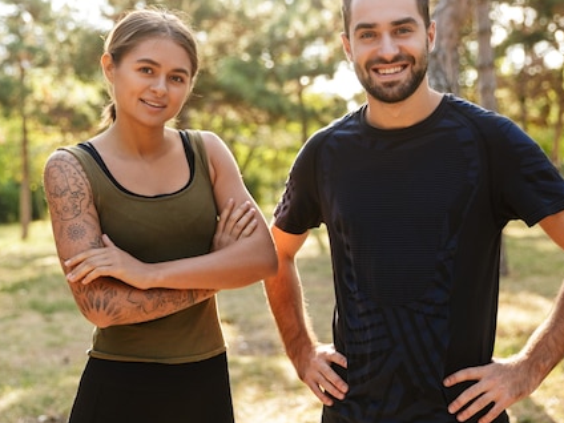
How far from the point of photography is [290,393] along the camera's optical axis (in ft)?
21.8

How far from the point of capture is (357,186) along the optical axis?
2150 millimetres

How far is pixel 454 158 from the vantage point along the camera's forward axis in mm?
2050

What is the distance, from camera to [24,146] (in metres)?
24.8

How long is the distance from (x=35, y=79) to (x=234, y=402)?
2178cm

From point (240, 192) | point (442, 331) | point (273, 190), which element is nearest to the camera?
point (442, 331)

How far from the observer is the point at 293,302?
2.57 metres

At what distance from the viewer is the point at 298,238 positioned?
2.54 m

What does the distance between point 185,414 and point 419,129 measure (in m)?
1.19

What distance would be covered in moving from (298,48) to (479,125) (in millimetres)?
20637

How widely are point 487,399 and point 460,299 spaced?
0.95 ft

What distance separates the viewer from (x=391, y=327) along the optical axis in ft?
6.82

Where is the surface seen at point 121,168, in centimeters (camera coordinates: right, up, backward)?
(-53, 14, -236)

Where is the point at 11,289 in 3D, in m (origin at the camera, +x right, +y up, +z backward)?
(-5.22, -1.50, -13.87)

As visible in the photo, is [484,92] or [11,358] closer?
[11,358]

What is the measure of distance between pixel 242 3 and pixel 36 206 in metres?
28.6

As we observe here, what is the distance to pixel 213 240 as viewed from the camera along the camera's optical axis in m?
2.47

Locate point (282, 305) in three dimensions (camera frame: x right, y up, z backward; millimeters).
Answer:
(3, -339, -2576)

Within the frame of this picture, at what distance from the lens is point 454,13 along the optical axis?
9.37 meters

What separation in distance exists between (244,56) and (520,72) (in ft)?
33.6

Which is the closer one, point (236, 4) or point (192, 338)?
point (192, 338)

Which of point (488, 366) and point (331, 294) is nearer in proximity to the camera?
point (488, 366)

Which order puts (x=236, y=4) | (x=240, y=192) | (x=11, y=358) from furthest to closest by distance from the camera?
(x=236, y=4) → (x=11, y=358) → (x=240, y=192)
